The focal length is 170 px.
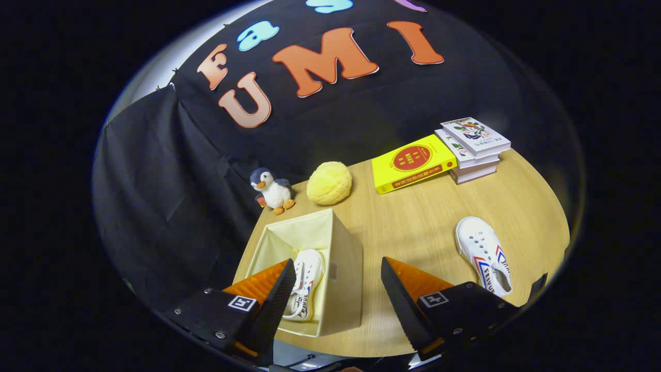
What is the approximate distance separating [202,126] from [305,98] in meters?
0.76

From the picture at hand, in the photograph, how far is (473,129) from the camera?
41.2cm

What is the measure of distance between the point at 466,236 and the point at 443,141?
1.327ft

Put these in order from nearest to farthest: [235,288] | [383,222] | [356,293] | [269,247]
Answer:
1. [235,288]
2. [356,293]
3. [269,247]
4. [383,222]

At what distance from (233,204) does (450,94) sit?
139.5cm

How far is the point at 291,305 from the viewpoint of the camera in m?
0.33

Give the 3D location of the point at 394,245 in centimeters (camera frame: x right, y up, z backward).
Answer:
(14.0, -14.5, -37.6)

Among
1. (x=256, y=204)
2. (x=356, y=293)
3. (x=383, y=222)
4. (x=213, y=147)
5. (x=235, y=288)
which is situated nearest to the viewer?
(x=235, y=288)

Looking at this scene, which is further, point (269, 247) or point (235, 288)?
point (269, 247)

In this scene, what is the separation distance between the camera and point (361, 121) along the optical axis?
26.45 inches

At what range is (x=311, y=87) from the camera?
579mm

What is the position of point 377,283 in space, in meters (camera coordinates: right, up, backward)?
(0.091, -0.229, -0.314)

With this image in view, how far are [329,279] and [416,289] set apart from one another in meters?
0.16

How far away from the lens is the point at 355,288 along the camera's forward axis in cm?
28.8

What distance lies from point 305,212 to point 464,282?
0.58 m

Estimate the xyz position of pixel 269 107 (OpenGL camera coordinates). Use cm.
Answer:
(-31.7, 46.8, -66.9)

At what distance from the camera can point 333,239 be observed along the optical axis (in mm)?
277

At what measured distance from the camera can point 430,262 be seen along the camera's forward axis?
0.959 ft

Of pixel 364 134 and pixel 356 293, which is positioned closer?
pixel 356 293

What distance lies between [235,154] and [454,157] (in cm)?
112.1

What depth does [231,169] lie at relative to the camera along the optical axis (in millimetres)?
962

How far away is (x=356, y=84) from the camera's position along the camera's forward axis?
54.5 cm

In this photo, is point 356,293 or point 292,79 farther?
point 292,79
